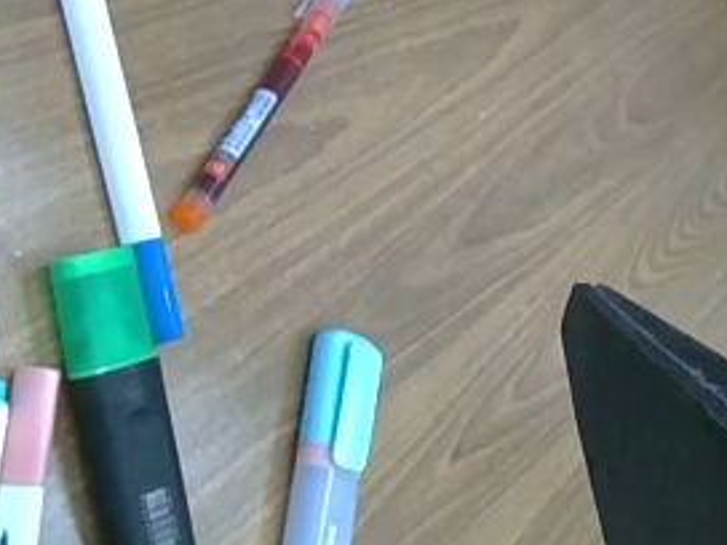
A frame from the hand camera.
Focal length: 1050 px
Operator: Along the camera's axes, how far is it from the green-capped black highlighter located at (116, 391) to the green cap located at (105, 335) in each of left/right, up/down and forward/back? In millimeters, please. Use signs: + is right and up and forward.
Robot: -3, 15, 1
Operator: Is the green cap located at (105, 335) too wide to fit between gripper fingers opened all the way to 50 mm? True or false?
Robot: false
